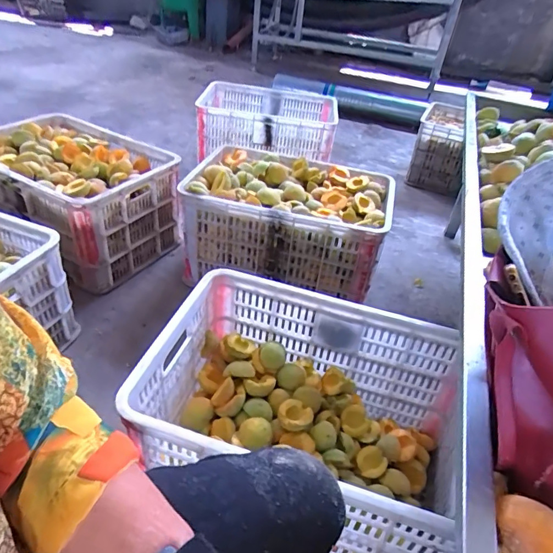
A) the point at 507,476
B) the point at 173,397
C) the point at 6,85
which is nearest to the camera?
the point at 507,476

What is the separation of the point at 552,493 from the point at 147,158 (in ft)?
3.695

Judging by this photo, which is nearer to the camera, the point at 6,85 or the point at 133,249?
the point at 133,249

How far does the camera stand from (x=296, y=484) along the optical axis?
1.398ft

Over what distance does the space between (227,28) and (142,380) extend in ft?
8.190

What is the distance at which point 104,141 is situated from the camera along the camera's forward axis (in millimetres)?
1257

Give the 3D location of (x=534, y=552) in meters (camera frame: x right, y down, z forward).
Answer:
(0.209, 0.224, 0.357)

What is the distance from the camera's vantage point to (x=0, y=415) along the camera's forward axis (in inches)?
10.49

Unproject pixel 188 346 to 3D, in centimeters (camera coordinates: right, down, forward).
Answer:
(-15.7, 12.5, 78.6)

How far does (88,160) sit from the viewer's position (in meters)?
1.160

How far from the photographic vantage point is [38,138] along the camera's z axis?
3.989ft

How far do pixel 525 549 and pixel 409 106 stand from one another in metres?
2.302

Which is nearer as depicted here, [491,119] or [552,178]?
[552,178]

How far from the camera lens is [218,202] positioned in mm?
1004

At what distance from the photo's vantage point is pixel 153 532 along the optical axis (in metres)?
0.278

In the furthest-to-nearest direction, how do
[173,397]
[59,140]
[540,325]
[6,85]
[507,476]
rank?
[6,85] → [59,140] → [173,397] → [507,476] → [540,325]

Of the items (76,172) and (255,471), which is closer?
(255,471)

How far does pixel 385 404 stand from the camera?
914 mm

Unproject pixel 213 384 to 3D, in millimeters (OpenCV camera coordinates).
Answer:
(-120, 207, 841)

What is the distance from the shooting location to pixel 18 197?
109.0 cm

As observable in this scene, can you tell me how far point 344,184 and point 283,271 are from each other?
1.073 ft

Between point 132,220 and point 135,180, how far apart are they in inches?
4.02
